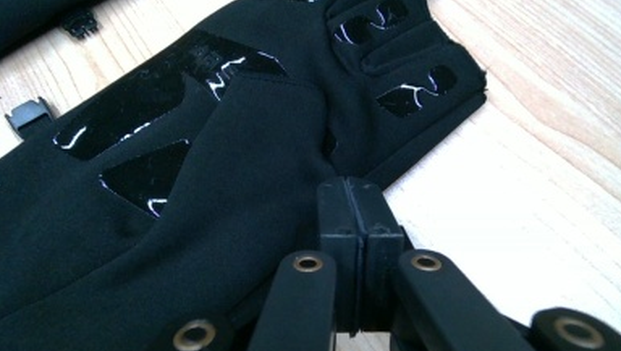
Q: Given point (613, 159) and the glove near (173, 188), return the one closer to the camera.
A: The glove near (173, 188) is nearer the lens.
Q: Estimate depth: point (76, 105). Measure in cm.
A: Looks like 12.0 centimeters.
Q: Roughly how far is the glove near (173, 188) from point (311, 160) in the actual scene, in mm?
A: Straight line: 43 millimeters.
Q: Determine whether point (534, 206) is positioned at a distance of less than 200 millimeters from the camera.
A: yep
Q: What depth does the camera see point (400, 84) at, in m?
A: 0.140 meters or so.
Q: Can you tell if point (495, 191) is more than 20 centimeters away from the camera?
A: nope
